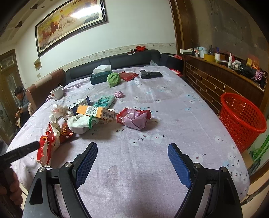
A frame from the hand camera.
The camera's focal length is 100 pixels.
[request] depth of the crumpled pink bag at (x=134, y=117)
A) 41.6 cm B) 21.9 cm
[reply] B
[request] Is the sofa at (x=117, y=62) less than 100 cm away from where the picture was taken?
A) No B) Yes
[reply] A
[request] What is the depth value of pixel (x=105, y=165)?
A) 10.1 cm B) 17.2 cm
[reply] B
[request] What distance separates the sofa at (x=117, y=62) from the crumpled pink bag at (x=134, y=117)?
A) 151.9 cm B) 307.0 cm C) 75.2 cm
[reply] A
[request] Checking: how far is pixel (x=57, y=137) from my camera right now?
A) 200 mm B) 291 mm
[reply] A
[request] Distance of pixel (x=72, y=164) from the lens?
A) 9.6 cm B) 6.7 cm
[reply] B
